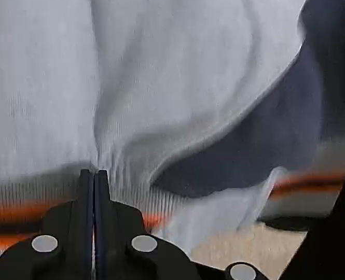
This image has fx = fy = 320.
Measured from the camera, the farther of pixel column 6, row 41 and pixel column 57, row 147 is pixel column 57, row 147.
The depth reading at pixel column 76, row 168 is 11.2 cm.
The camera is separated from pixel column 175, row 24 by 11.1 cm.
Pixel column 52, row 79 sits 9.8 cm from the camera.
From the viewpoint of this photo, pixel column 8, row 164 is 10.0 cm away.
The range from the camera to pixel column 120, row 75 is 10.9 cm.
